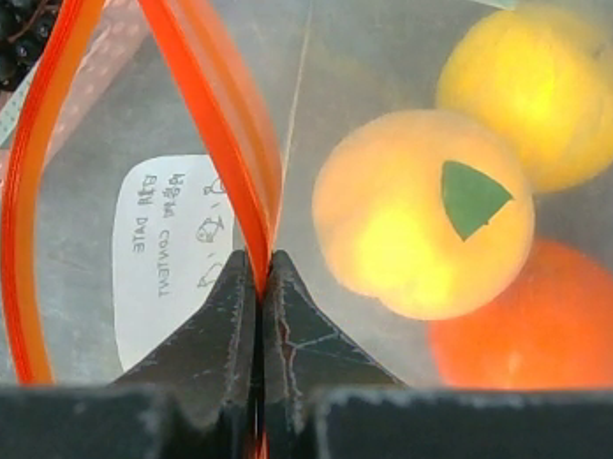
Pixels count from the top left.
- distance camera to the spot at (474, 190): 25.1 centimeters.
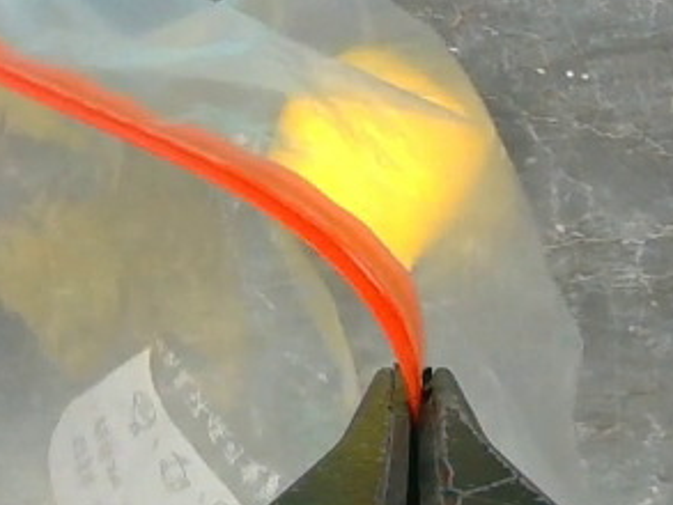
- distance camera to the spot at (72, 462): 38.6 centimeters.
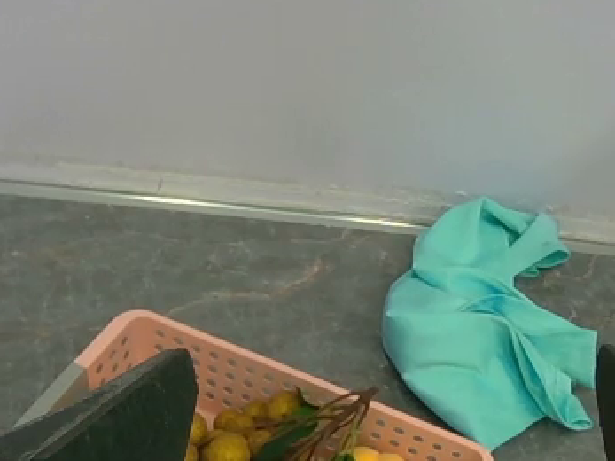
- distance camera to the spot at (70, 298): 65.2 centimeters.
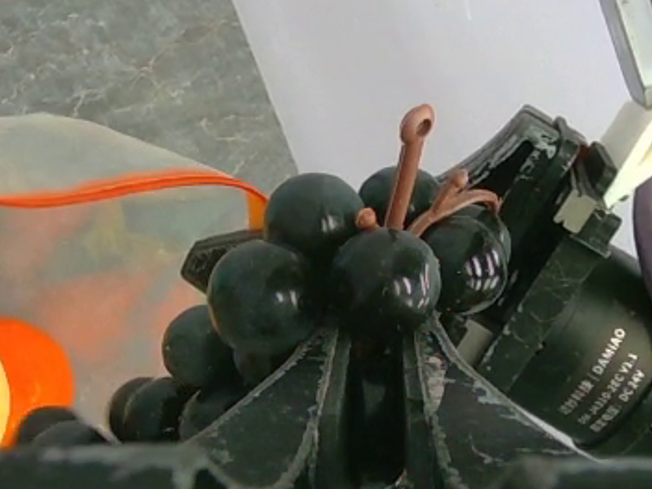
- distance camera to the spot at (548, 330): 18.3 centimeters.
